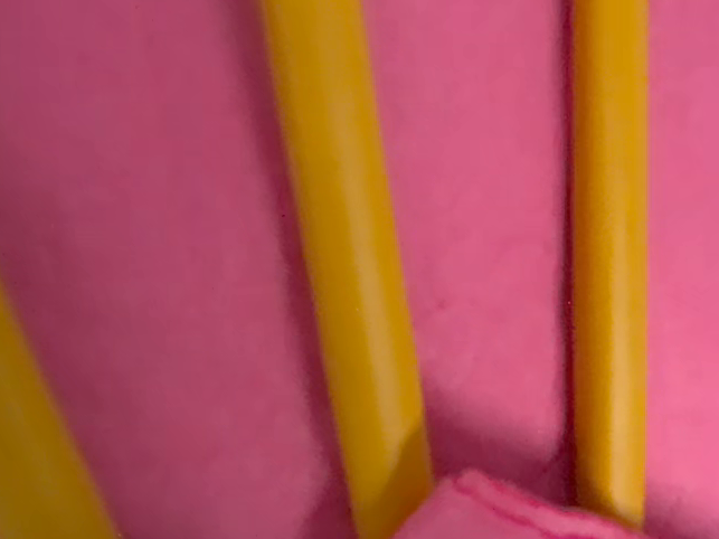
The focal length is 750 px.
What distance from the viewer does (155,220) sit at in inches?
2.53

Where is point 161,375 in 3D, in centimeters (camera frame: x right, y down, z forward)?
(-1.7, 0.9, 6.8)

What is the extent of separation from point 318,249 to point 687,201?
0.042 m

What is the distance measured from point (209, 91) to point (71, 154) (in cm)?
1.1

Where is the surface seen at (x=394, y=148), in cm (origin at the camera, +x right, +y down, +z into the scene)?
(0.3, -1.0, 6.9)

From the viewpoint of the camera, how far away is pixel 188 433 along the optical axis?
0.070 m

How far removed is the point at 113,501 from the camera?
0.226 ft

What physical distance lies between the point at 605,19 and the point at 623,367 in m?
0.033

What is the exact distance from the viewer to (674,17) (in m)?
0.074

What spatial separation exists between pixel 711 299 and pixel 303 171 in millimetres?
52

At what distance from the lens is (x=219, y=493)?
7.2cm

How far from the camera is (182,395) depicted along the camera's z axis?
69 mm

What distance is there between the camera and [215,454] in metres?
0.071

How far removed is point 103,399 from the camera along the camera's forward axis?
0.218ft

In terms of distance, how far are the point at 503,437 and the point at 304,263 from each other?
0.030m

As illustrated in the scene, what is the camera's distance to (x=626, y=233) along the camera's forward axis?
0.245 ft

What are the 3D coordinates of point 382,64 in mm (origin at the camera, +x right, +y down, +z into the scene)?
(2, -16, 67)
